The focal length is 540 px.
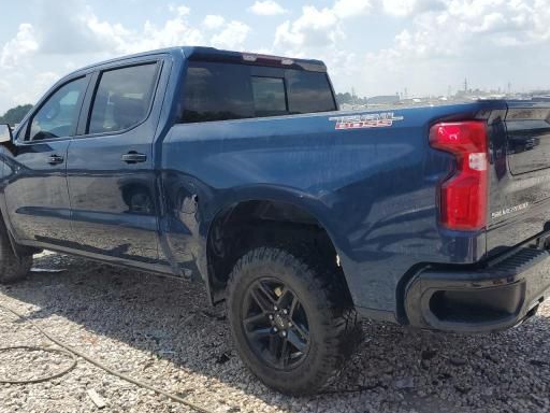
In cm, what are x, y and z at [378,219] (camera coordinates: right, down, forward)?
(49, 6, 253)

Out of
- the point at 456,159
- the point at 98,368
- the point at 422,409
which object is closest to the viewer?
the point at 456,159

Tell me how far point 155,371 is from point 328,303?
1.38 metres

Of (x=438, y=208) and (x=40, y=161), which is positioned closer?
(x=438, y=208)

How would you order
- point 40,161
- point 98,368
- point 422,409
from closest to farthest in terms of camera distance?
point 422,409
point 98,368
point 40,161

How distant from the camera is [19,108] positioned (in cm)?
3691

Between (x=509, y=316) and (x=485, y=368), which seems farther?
(x=485, y=368)

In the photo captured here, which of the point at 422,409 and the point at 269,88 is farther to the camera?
the point at 269,88

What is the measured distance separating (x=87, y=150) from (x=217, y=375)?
6.32 ft

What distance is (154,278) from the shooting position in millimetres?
5596

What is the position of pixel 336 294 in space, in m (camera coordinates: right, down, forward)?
(0.33, 0.46, 2.84)

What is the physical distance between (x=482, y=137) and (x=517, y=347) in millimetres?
1913

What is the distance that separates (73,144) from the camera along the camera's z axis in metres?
4.27

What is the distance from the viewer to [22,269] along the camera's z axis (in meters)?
5.53

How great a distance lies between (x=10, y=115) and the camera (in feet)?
121

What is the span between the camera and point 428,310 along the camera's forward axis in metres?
2.45

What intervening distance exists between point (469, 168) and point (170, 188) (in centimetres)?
192

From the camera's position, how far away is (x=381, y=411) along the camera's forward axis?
291 cm

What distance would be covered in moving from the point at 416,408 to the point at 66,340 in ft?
8.49

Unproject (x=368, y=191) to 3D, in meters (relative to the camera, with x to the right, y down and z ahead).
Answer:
(0.44, -0.07, 2.53)

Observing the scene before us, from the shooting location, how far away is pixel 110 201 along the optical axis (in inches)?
156

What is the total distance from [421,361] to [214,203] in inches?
65.3

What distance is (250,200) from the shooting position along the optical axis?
3.11 m
